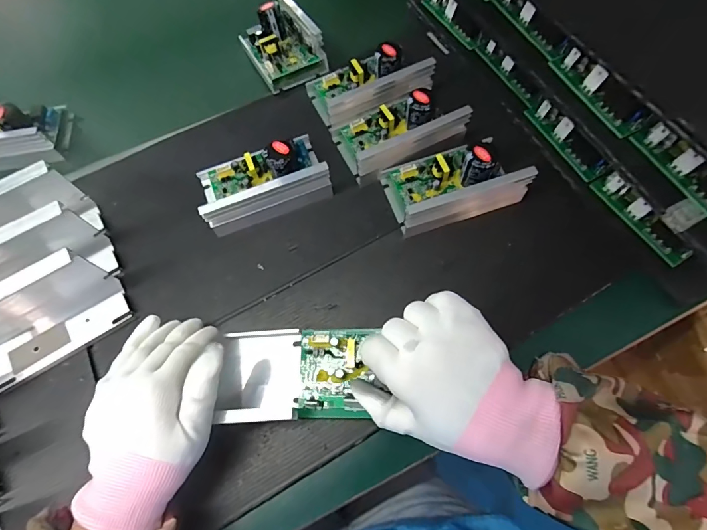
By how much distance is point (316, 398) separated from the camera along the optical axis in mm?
329

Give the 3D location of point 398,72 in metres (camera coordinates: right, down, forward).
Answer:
(0.049, -0.209, 0.425)

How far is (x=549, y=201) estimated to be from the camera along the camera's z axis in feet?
1.338

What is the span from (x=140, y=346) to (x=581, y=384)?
32.4 cm

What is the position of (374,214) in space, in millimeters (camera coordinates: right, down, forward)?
(22, -54, 412)

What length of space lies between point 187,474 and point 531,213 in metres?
0.385

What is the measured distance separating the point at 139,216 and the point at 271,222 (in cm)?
14.8

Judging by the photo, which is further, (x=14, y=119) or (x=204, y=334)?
(x=14, y=119)

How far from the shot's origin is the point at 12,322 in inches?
14.26

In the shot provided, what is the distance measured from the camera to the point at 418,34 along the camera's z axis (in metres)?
0.516

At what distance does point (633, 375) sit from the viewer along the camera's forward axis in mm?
641

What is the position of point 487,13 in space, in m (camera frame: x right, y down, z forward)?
(0.152, -0.286, 0.445)

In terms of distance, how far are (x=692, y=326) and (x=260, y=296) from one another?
54.0 cm

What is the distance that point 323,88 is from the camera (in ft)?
1.517

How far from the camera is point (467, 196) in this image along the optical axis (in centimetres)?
37.3

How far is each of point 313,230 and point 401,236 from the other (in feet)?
0.302

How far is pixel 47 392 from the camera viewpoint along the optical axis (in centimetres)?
35.6

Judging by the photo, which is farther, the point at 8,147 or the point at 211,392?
the point at 8,147

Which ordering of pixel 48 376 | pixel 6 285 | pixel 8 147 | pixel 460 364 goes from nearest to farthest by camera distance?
pixel 460 364 → pixel 6 285 → pixel 48 376 → pixel 8 147

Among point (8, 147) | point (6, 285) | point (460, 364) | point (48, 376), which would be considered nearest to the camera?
point (460, 364)

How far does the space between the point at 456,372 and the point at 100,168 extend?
45.2 centimetres

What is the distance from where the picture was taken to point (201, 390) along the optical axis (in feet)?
0.901
